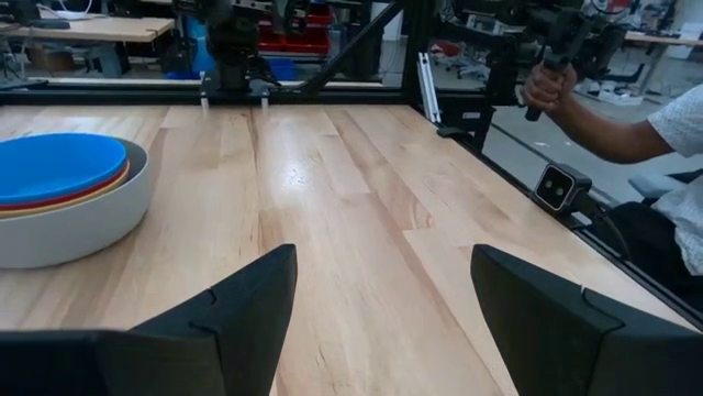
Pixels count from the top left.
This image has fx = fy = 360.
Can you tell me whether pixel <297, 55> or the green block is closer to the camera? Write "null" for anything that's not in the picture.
null

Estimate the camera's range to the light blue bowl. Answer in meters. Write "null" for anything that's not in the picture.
0.353 m

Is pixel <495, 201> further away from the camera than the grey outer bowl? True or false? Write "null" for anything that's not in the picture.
True

